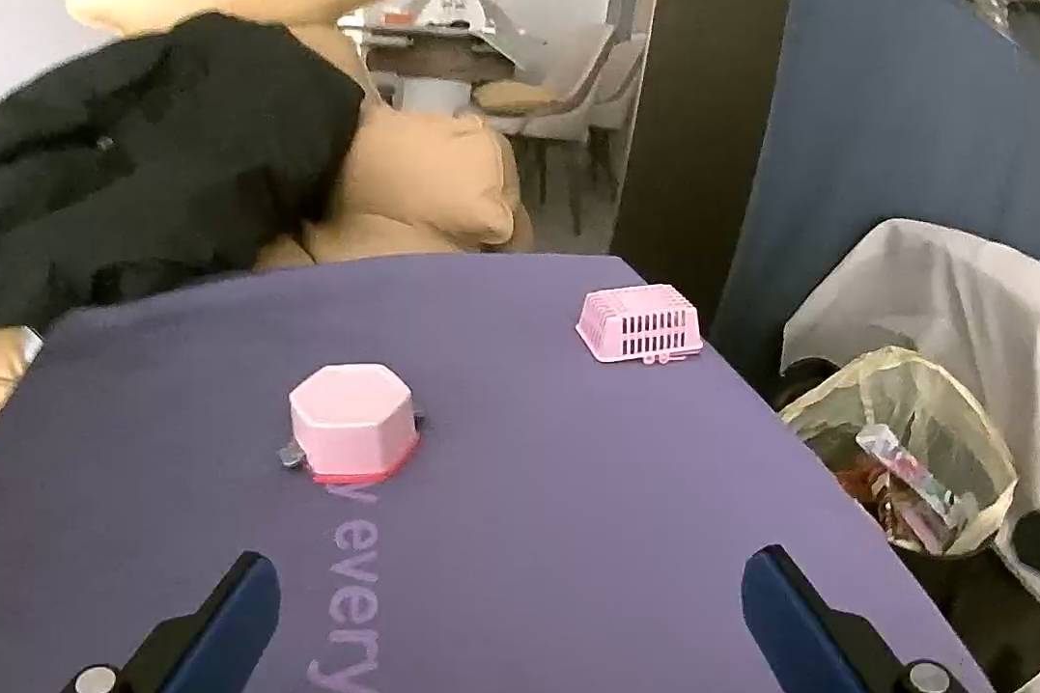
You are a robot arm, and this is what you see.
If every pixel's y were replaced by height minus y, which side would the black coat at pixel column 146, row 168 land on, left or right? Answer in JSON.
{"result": "left"}
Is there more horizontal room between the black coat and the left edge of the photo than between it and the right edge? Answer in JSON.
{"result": "no"}
